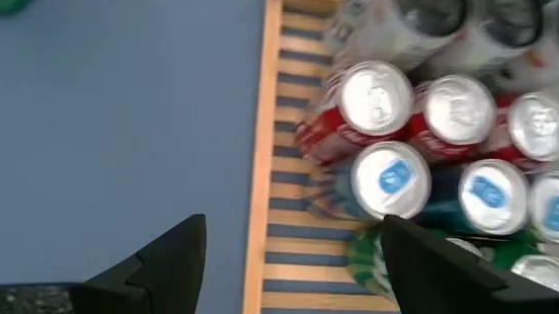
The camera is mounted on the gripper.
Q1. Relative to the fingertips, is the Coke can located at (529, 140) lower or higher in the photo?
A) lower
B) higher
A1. B)

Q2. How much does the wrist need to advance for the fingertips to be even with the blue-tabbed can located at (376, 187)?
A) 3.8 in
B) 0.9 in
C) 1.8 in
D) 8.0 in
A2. A)

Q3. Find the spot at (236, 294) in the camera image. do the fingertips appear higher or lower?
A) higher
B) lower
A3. A)

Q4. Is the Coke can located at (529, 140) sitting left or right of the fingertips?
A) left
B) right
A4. B)

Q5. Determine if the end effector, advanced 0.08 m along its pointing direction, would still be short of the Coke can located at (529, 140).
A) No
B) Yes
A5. B)

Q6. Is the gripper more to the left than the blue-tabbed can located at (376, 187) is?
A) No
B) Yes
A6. B)

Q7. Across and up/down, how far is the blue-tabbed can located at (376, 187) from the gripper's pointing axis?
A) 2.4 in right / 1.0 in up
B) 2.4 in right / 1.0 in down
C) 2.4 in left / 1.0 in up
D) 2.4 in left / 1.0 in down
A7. B)

